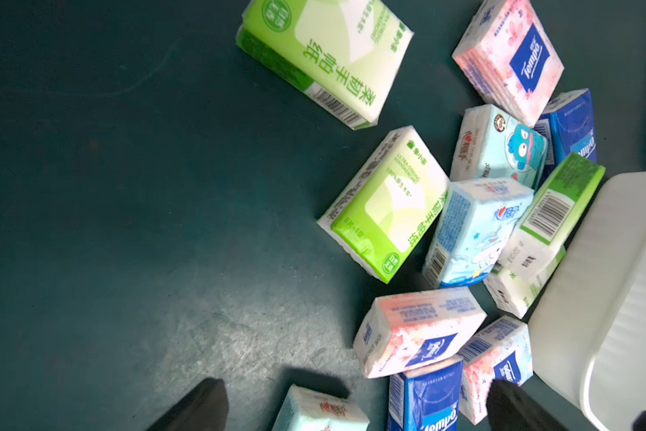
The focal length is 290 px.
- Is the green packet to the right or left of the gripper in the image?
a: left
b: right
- a
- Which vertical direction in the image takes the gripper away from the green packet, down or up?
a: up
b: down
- b
